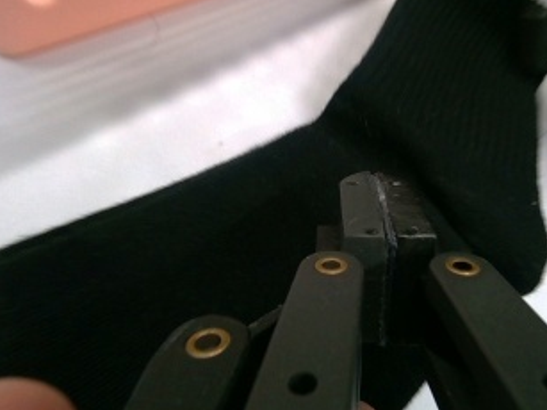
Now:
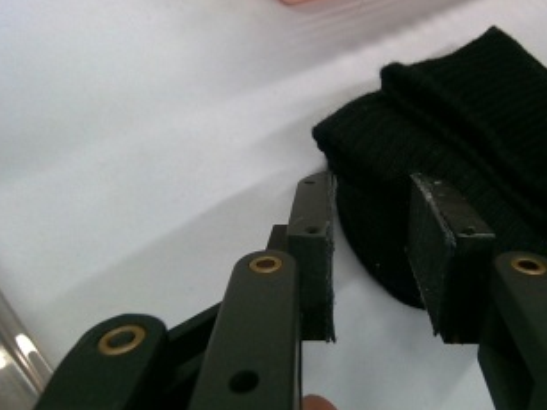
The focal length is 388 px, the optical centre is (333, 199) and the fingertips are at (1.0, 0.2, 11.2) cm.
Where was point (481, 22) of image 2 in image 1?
[350, 43]
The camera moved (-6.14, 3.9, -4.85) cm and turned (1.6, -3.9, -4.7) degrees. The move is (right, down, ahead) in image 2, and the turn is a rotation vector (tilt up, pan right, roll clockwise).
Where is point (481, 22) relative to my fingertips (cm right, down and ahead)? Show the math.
Match in image 1: (350, 43)
Lens distortion: small
With the camera's turn undone = (350, 43) rotated by (-1.6, 3.9, 4.7) degrees = (388, 57)
Parallax in x = 388 - 481 = -93 px
Pixels from centre = 388 - 333 = 55 px
Depth = (focal length * move right - pixels from centre * move ahead) / parallax = (388 * (-6.14) - 55 * (-4.85)) / (-93) = (-2382.32 - (-266.75)) / (-93) = -2115.57 / (-93) = 22.7 cm
Right of the camera ~ 8.8 cm
Down from the camera ~ -10.5 cm
Offset = (right, down, depth) - fingertips = (8.8, -10.5, 22.7) - (1.0, 0.2, 11.2) = (7.8, -10.7, 11.5) cm
Would closing now pinch that exact spot? no
